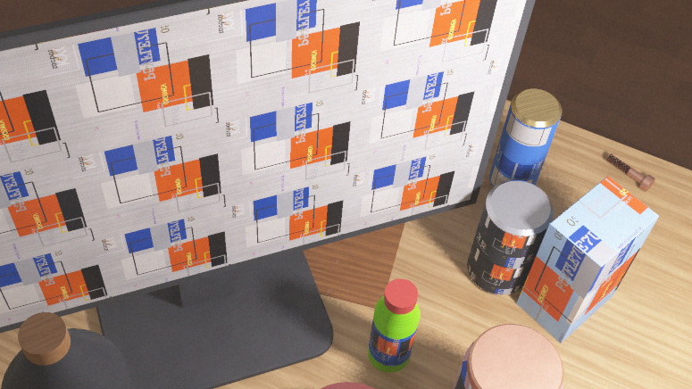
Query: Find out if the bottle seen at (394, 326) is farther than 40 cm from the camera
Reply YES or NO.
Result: YES
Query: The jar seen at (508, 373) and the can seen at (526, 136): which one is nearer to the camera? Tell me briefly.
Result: The jar, by the look of it.
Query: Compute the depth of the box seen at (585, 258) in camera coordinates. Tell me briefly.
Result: Around 85.2 cm.
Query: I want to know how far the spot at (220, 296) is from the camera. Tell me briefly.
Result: Close to 95.8 cm.
